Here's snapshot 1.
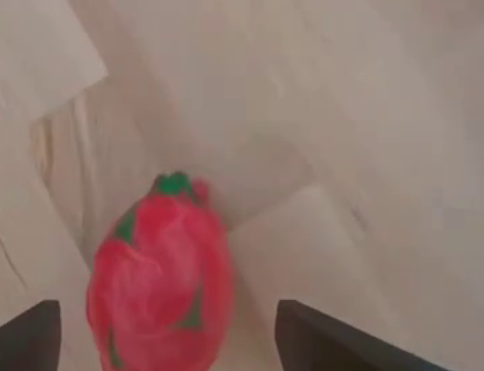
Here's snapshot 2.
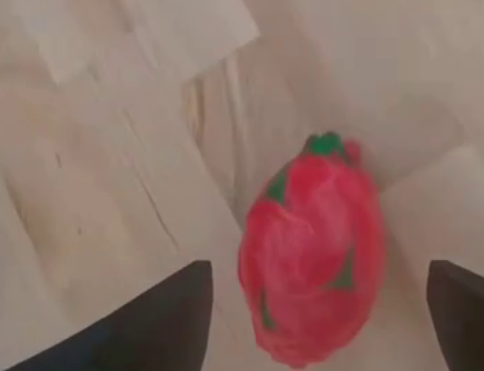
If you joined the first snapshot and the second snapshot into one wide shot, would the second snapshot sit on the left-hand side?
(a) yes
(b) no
a
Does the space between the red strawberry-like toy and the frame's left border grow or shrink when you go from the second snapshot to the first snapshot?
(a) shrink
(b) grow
a
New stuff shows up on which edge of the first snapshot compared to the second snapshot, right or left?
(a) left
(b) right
b
